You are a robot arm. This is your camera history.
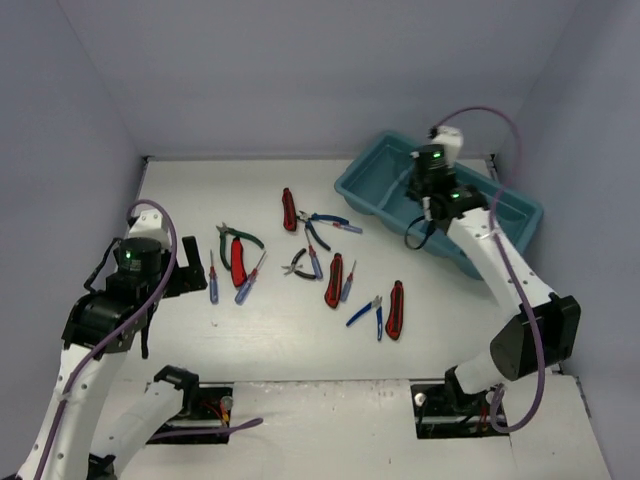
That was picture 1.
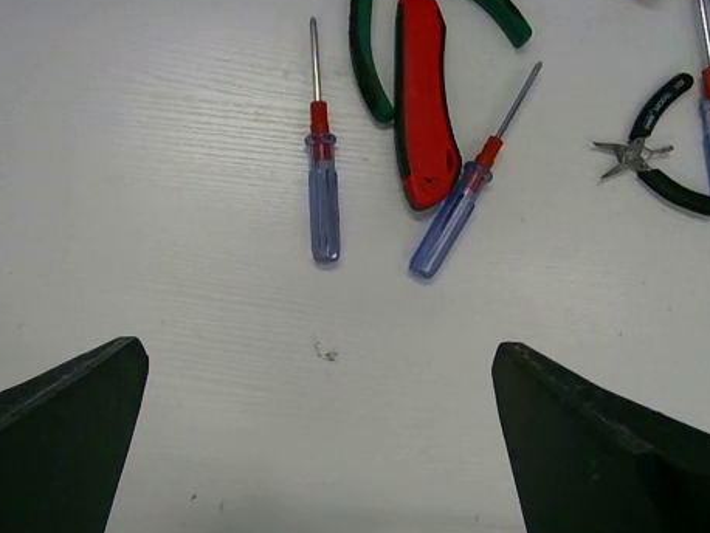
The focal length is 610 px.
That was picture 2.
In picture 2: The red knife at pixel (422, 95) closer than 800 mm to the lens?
Yep.
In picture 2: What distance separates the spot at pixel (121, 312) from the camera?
About 373 mm.
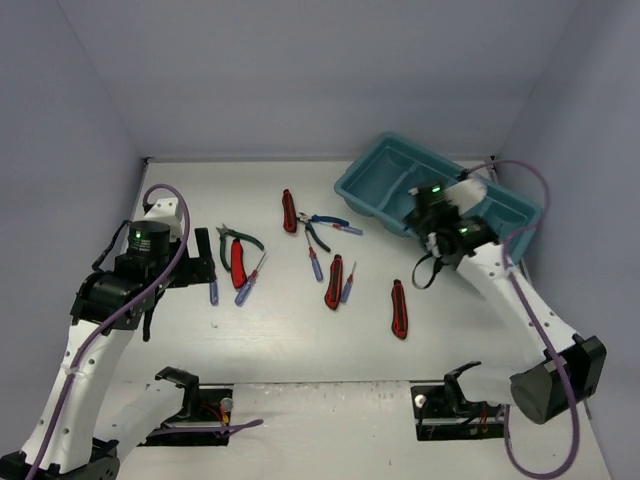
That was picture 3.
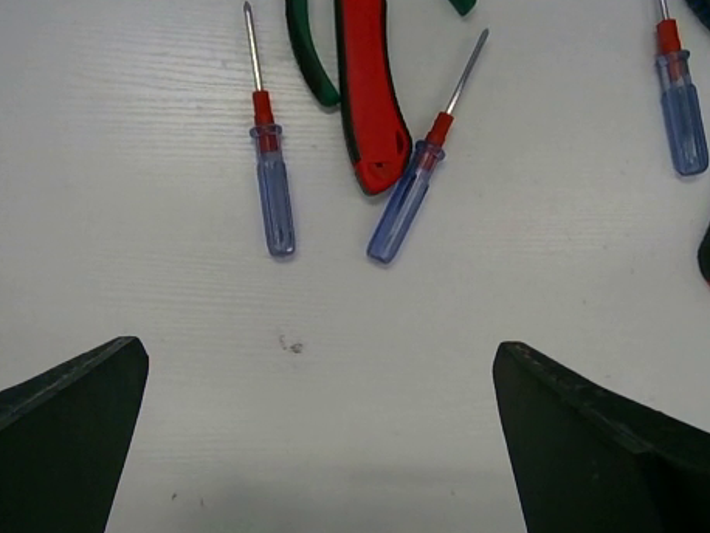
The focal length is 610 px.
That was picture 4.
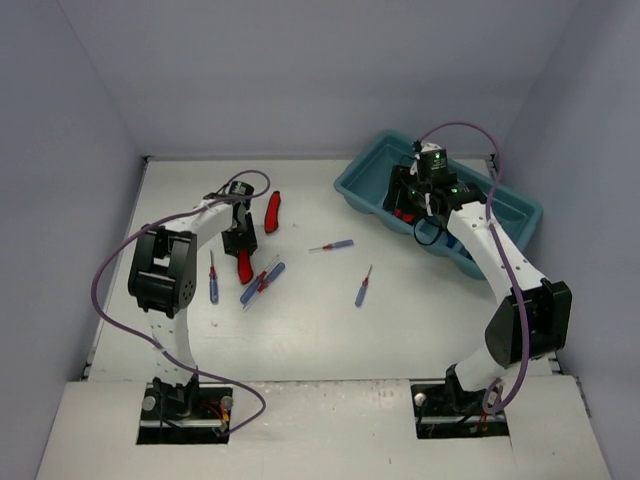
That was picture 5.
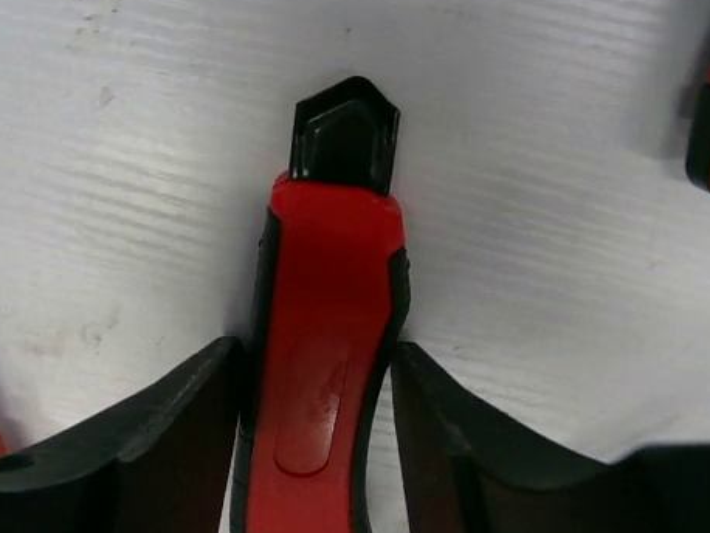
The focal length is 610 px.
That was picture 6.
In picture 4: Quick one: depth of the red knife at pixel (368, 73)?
About 372 mm.
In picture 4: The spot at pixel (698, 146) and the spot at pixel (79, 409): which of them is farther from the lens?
The spot at pixel (698, 146).
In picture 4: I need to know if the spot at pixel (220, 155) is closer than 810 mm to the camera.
Yep.
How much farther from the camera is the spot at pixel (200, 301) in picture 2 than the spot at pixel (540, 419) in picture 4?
262 mm.
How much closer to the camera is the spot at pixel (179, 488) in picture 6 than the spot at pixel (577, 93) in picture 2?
321 mm.
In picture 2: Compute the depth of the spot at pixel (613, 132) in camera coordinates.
About 414 mm.
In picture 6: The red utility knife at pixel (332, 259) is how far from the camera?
About 118 mm.
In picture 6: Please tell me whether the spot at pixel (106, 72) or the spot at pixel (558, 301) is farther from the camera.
The spot at pixel (558, 301).
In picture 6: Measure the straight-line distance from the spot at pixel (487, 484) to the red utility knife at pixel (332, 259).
About 64 mm.
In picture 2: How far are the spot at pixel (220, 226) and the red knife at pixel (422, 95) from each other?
About 152 mm.
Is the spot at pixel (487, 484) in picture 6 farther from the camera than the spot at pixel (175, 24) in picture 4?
Nope.
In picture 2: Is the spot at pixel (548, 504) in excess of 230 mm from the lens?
Nope.
